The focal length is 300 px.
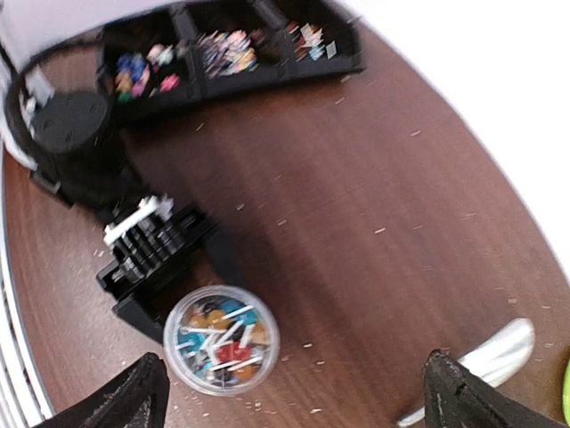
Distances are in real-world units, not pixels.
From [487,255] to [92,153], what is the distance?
45.1cm

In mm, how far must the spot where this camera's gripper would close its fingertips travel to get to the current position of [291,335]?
194

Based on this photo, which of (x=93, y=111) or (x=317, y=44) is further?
(x=317, y=44)

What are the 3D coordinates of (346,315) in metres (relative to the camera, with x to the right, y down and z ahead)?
(0.058, 0.104, 0.291)

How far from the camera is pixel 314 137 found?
1.241 feet

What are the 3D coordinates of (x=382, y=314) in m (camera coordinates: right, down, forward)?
(0.098, 0.108, 0.297)

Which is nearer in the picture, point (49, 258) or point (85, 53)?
point (49, 258)

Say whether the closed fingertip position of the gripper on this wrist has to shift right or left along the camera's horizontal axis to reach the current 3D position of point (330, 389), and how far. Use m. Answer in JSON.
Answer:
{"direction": "right", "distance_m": 0.039}

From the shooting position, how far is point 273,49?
373 millimetres

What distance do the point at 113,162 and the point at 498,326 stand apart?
457 millimetres

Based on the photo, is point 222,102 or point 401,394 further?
point 222,102

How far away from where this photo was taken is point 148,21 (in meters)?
0.363

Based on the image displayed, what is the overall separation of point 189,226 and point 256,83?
0.227 meters

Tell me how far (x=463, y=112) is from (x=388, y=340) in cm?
41.9

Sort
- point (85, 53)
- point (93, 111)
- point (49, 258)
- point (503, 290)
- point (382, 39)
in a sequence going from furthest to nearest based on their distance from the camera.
1. point (382, 39)
2. point (85, 53)
3. point (503, 290)
4. point (49, 258)
5. point (93, 111)

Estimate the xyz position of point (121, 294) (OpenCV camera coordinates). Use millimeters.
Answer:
(-127, 62, 199)

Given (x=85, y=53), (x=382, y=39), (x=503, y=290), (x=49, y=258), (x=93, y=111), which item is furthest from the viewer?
(x=382, y=39)

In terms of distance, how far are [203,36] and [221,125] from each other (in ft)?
0.626

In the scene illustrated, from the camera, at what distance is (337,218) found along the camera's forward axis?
33.6cm

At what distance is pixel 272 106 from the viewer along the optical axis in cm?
39.1

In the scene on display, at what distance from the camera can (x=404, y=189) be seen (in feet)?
1.206

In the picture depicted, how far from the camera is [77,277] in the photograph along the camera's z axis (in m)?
0.260

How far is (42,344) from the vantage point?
0.222 meters

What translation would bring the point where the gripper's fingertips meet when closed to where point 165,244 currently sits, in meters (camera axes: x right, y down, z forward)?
(-0.074, -0.036, 0.073)

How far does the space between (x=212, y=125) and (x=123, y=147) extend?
170mm

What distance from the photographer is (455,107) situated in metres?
0.466

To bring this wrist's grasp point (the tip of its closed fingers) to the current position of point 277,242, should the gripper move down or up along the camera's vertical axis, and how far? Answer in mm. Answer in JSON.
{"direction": "up", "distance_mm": 23}
